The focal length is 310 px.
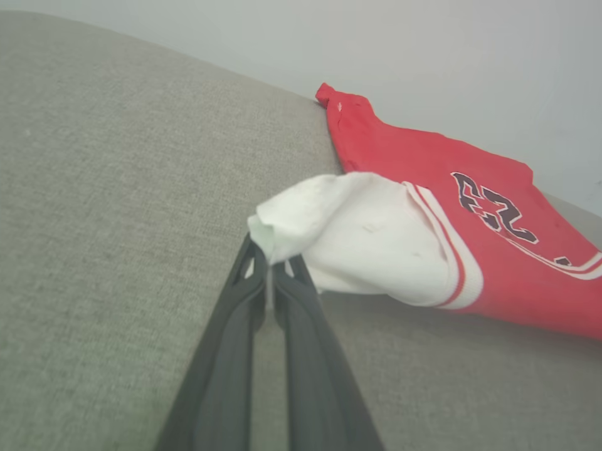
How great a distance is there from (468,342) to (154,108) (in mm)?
281

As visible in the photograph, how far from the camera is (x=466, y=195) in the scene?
32.6 cm

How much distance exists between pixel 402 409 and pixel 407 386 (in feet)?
0.04

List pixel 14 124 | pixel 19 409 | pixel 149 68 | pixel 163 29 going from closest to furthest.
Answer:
1. pixel 19 409
2. pixel 14 124
3. pixel 149 68
4. pixel 163 29

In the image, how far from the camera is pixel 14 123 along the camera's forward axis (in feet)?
0.58

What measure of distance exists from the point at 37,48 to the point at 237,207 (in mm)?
256

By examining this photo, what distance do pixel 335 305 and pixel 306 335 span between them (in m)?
0.11

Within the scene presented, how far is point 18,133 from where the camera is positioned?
0.17 meters

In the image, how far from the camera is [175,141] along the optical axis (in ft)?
0.71

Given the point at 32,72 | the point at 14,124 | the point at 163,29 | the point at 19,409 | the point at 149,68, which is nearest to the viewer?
the point at 19,409

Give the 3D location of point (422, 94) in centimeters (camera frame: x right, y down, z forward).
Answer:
(22.3, -24.3, 57.1)

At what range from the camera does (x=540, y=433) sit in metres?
0.18

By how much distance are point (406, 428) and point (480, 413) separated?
50mm

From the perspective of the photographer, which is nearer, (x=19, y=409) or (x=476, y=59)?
(x=19, y=409)

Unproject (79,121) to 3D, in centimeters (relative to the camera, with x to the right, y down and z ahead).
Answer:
(-15.3, -7.2, 19.7)

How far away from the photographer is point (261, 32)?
1.623 ft

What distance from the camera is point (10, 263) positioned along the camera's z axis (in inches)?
4.94

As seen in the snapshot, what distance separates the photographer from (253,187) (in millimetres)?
214

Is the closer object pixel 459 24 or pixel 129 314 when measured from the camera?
pixel 129 314

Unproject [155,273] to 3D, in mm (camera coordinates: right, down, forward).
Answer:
(-72, 24, 148)

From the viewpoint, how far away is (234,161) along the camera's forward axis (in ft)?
0.74

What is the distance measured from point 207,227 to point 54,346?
0.292 feet

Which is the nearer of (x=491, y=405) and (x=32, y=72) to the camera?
(x=491, y=405)
